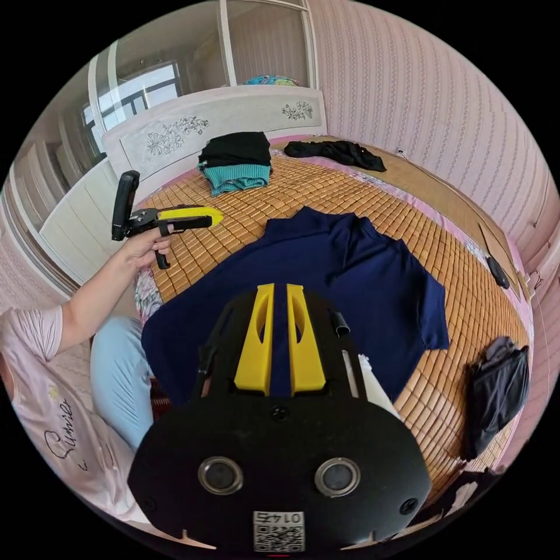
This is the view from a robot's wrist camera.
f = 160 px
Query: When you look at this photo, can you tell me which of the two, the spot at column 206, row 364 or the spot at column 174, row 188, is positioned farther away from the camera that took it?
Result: The spot at column 174, row 188
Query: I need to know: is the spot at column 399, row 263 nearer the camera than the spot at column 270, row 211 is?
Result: Yes
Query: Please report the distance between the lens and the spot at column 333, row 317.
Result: About 8.5 centimeters
